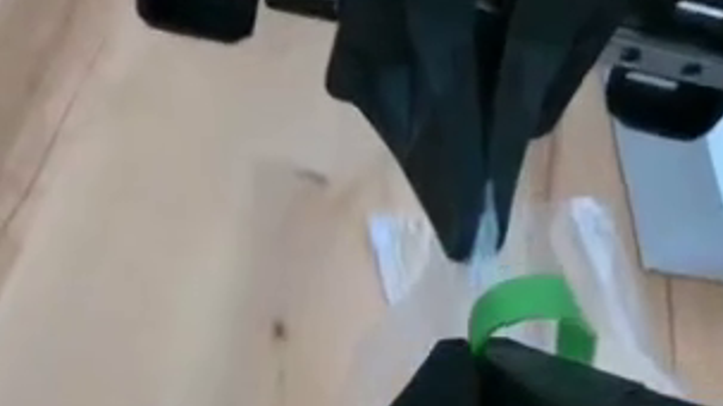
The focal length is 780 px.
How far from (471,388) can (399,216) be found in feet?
1.150

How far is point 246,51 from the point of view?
47.2 cm

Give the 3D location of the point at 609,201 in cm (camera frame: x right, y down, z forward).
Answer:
(15.7, 0.0, 48.2)

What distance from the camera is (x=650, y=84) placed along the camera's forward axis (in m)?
0.251

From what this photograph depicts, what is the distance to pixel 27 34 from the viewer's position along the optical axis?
437 millimetres

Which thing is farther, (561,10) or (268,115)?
(268,115)

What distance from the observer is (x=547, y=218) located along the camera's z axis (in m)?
0.462

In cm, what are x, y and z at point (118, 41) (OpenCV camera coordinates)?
(-13.8, -9.1, 45.1)

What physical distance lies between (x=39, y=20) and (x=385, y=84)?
1.015 feet

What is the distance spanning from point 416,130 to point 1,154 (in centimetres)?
28.3

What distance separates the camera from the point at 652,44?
0.222m

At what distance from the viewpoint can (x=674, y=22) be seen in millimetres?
222

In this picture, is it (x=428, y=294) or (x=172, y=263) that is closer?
(x=172, y=263)

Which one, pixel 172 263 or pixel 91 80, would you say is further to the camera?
pixel 91 80

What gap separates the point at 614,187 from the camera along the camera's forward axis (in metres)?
0.490

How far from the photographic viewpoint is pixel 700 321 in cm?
45.5

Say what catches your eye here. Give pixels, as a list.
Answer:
- green band (530,309)

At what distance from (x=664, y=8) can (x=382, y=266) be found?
229 millimetres
